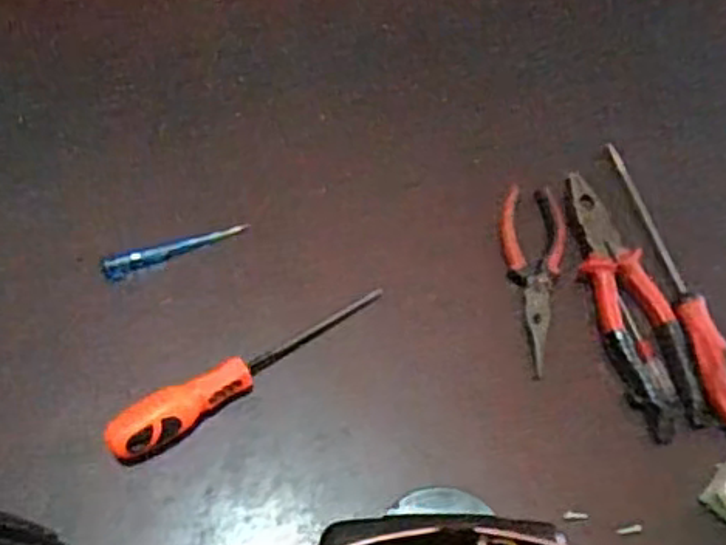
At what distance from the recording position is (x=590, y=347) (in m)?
0.656

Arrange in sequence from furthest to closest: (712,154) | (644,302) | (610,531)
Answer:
(712,154) → (644,302) → (610,531)

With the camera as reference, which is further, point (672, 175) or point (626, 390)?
point (672, 175)

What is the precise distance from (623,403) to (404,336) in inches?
6.57

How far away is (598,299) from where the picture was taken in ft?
2.153

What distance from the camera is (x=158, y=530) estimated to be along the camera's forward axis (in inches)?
22.46

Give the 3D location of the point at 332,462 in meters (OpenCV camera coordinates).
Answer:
(-0.022, 0.135, 0.609)

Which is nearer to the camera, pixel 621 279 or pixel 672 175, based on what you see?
pixel 621 279

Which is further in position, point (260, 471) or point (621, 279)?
point (621, 279)

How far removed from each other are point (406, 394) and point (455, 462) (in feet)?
0.204

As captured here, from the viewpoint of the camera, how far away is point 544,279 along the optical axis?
663mm

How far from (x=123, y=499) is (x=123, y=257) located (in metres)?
0.186

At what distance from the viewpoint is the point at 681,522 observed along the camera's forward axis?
0.598m

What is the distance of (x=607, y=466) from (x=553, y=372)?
0.077 metres

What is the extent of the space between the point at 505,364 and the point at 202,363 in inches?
8.98

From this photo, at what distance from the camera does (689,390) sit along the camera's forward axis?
63.0cm

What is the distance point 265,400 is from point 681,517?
30.2 centimetres

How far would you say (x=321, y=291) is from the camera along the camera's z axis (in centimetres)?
69.8

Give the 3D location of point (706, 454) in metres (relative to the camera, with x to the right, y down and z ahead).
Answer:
(0.244, 0.130, 0.617)

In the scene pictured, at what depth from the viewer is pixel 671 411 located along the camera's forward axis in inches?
24.68

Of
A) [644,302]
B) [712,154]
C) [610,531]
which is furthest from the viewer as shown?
[712,154]

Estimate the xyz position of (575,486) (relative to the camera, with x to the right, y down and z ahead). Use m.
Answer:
(0.147, 0.149, 0.600)

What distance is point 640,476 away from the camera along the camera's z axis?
2.007 ft
